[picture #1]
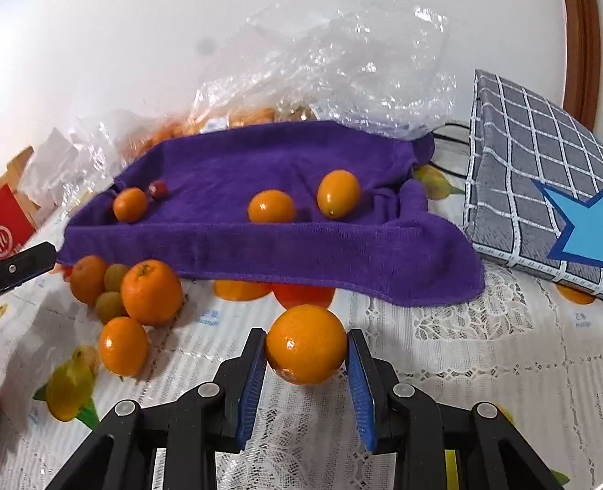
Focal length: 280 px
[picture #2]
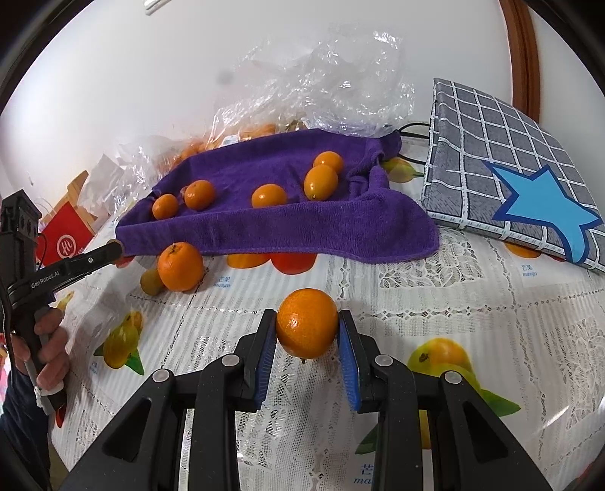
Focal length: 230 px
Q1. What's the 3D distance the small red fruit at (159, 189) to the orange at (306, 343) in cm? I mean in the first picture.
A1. Approximately 25.7 cm

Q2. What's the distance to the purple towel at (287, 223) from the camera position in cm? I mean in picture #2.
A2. Approximately 17.5 cm

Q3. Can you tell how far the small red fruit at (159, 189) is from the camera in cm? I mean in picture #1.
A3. Approximately 27.8 cm

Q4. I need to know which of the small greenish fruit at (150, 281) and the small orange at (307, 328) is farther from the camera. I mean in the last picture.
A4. The small greenish fruit

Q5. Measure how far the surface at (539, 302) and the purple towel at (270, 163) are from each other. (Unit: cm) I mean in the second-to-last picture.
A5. Approximately 28.7 cm

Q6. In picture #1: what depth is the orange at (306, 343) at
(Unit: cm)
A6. Approximately 10.2 cm

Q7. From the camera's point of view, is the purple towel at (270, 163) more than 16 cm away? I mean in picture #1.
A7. Yep

